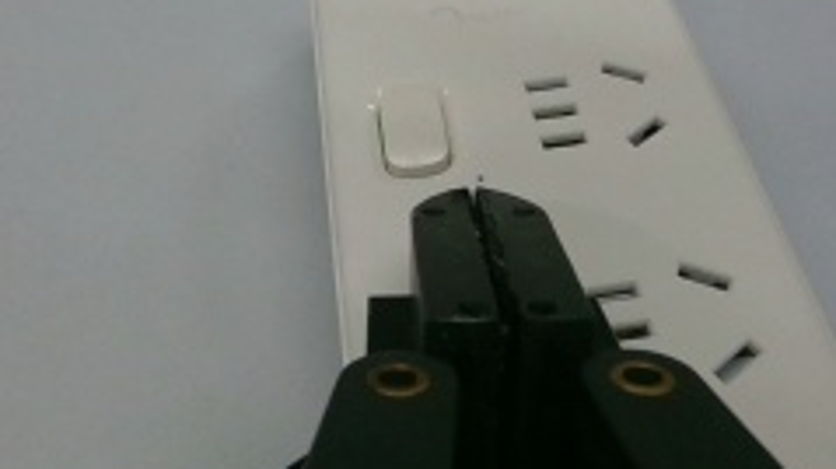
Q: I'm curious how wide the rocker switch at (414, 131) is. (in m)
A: Roughly 0.011 m.
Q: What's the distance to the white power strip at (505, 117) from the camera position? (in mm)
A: Approximately 133 mm.
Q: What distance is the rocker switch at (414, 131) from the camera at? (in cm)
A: It's roughly 13.0 cm from the lens.
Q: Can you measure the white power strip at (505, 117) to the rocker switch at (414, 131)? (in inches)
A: 0.6 in or so.
